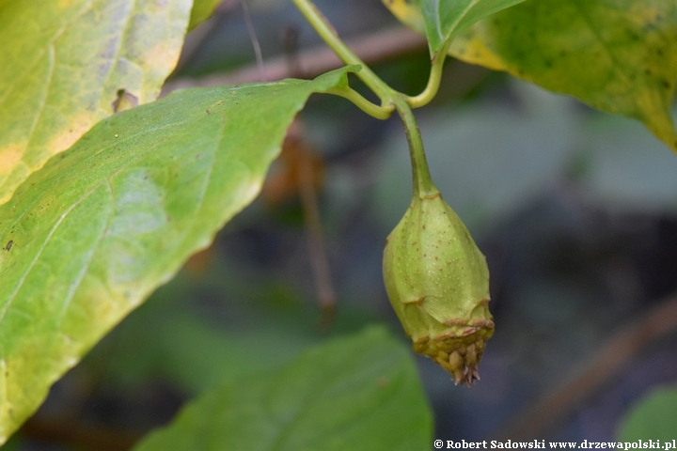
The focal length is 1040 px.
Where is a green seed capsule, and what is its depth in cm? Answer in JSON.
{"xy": [439, 287], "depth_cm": 19.7}
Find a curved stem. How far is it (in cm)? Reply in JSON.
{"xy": [416, 151], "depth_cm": 19.8}
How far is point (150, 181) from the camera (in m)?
0.178
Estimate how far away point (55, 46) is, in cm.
22.6
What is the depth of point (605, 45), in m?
0.232
